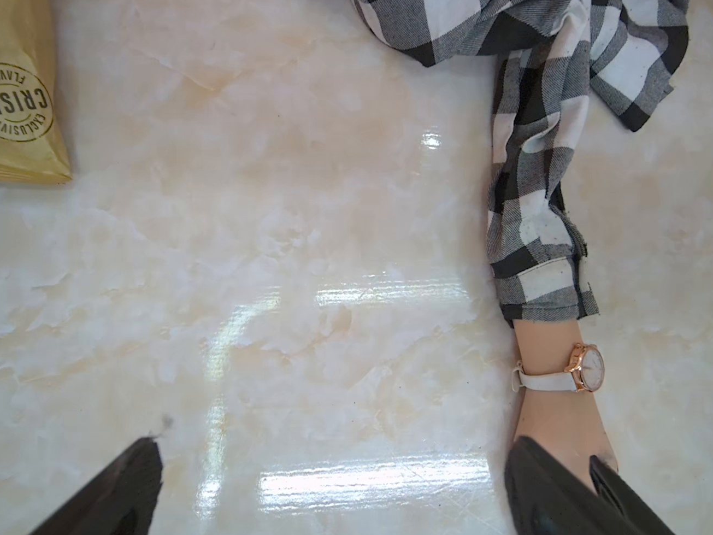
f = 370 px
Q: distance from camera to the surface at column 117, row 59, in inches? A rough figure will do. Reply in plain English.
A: I'd estimate 10 inches.
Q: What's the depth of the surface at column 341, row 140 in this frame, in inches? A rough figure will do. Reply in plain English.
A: 11 inches from the camera.
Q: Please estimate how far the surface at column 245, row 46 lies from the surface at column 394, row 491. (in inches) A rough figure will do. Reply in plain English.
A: Looks like 14 inches.
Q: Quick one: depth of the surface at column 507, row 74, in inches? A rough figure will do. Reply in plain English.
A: It's roughly 11 inches from the lens.
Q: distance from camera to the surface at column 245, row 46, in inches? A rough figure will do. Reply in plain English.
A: Estimated at 11 inches.
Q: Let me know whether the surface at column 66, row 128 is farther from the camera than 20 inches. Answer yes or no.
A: no
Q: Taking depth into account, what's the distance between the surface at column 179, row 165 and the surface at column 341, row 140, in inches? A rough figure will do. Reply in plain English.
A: About 5 inches.
